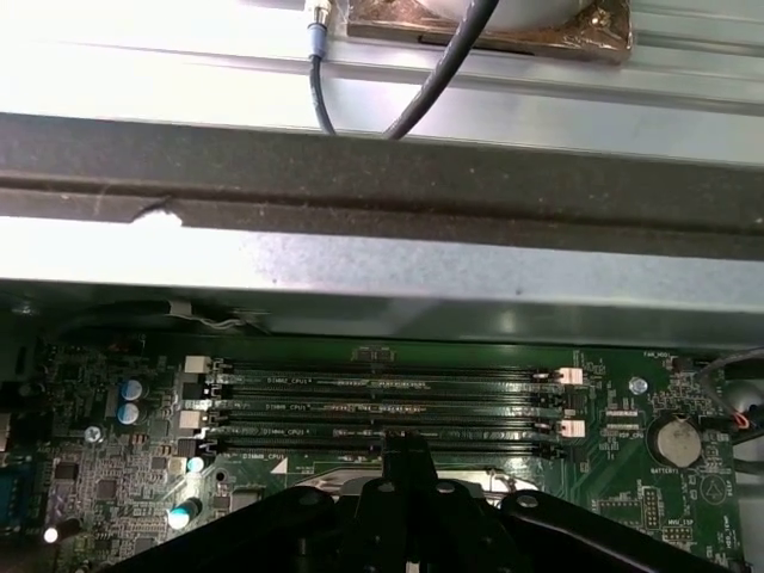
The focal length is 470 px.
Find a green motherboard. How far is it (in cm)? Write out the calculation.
Pixel: (234, 420)
Edges: (30, 454), (731, 446)
Size in the image = sqrt((731 - 30)^2 + (454 - 446)^2) = 701 px
True size ≈ 29.9 cm
Depth = focal length * true size / size in the image = 470 * 29.9 / 701 = 20.0 cm
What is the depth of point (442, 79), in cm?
18.4
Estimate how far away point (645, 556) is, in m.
0.084
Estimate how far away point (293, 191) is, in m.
0.054
